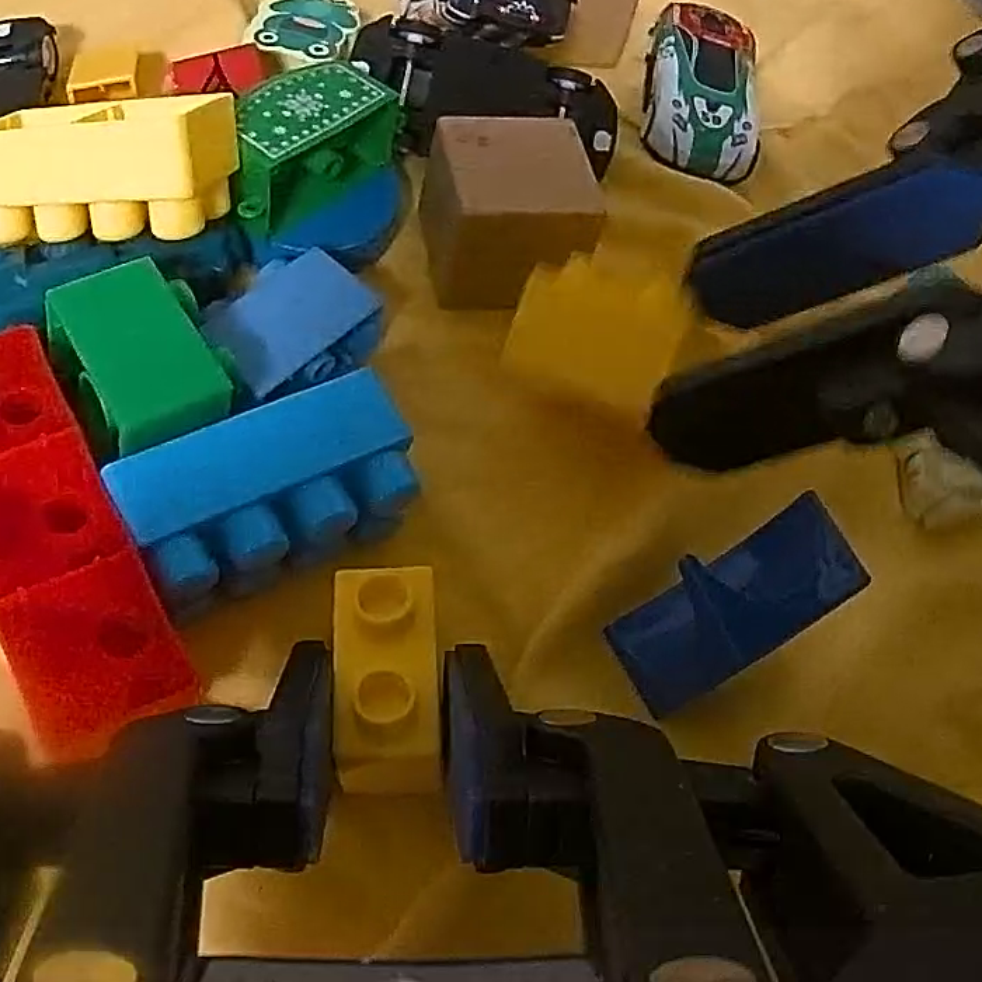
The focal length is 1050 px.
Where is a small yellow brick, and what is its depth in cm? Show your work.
Pixel: (386, 679)
Opposite edges: (382, 567), (392, 797)
Apparent span = √((392 - 382)² + (797 - 567)²) = 230 px
Real span ≈ 3.2 cm
Distance = focal length × real span / apparent span = 1050 × 3.2 / 230 = 14.6 cm
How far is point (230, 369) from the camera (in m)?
0.17
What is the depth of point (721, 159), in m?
0.23
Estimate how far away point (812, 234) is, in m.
0.16
